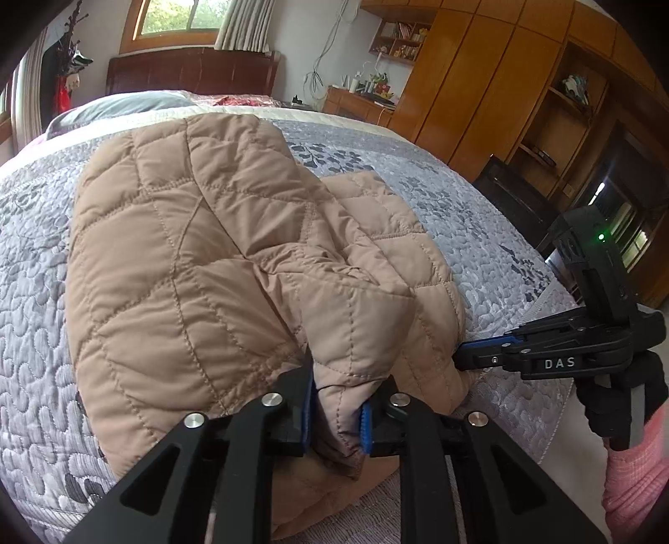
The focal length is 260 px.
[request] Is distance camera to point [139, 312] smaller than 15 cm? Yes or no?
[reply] yes
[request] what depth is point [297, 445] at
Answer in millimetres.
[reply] around 60 mm
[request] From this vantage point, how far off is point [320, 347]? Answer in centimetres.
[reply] around 8.1 cm
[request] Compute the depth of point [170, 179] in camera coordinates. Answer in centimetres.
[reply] around 11.9 cm
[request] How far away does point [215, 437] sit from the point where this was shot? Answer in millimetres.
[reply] around 59 mm
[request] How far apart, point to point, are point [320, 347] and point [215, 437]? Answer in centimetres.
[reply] around 4.5 cm
